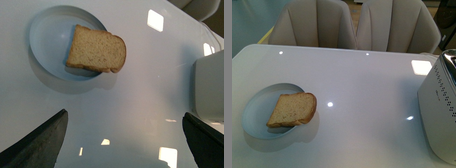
Question: Work out how far the plate at pixel column 49, row 43 is from the camera's viewpoint.
Answer: Roughly 33.1 centimeters.

Question: For alignment with the plate at pixel column 49, row 43, is a left correction of the hand required?
Answer: Yes.

Question: The bread at pixel column 97, row 50: how far in front of the fingers, along the direction the hand points?
Answer: Roughly 26.7 centimeters.

